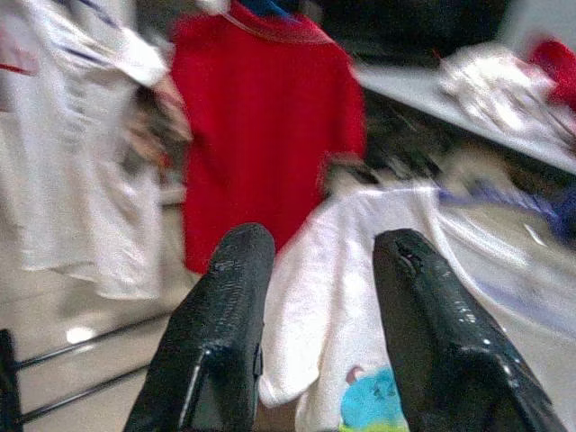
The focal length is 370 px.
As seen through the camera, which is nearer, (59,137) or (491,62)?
(59,137)

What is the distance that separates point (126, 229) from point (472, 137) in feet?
2.25

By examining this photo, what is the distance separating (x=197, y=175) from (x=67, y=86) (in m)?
0.35

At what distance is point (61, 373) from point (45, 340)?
108 mm

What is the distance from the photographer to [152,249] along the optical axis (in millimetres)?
714

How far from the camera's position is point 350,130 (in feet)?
2.60

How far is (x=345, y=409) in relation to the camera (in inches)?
12.31

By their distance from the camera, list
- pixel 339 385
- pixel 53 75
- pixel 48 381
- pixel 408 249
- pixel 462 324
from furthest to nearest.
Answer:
pixel 48 381, pixel 53 75, pixel 339 385, pixel 408 249, pixel 462 324

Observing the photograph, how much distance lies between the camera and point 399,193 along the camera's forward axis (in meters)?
0.34

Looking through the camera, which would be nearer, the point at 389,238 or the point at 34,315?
the point at 389,238

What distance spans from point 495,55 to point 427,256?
995mm

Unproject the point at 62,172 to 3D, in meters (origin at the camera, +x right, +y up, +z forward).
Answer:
(-0.414, 0.085, 0.654)

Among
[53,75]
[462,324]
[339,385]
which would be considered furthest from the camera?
[53,75]

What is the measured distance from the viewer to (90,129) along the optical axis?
586 millimetres

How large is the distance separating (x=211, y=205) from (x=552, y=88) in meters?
0.77

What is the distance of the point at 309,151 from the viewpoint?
827 millimetres

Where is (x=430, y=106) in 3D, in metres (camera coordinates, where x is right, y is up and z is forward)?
(0.298, 0.240, 0.775)

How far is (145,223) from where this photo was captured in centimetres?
68.7

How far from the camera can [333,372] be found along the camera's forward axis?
1.074 feet

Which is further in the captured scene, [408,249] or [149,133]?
[149,133]

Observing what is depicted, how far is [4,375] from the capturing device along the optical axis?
0.81 metres

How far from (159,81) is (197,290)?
548 mm

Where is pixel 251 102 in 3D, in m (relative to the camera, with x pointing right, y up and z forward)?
(-0.085, 0.248, 0.773)
